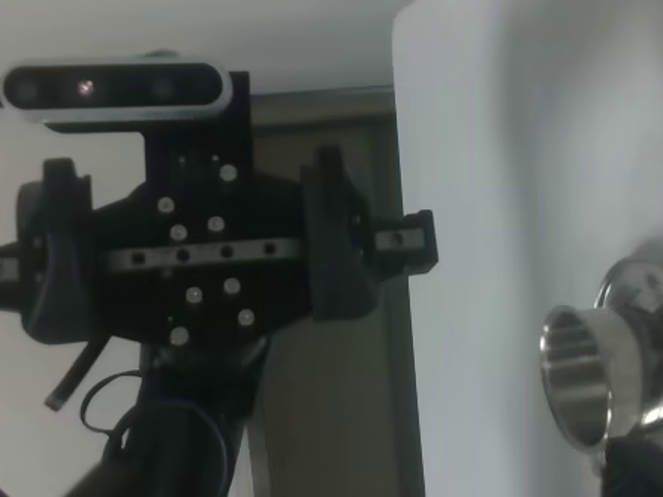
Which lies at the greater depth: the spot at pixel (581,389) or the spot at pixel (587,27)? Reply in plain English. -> The spot at pixel (587,27) is further.
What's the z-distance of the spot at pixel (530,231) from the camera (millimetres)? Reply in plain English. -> That's 481mm.
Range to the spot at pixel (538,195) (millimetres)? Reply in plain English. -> About 468mm.
